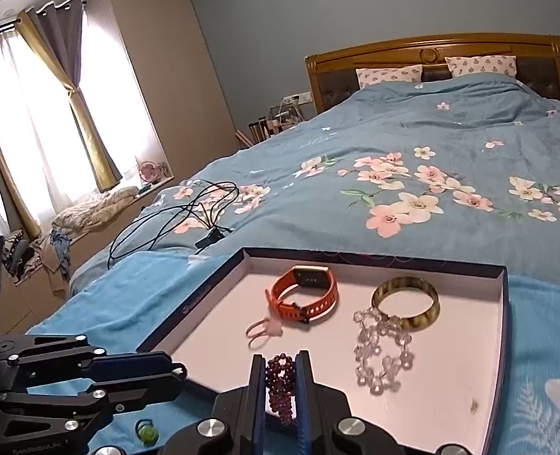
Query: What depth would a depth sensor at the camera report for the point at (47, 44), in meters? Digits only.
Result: 1.81
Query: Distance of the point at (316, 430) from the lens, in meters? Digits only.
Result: 0.07
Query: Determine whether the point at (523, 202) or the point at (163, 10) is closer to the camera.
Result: point at (523, 202)
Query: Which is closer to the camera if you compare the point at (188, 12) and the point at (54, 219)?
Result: point at (54, 219)
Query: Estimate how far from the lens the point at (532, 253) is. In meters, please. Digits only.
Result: 0.39
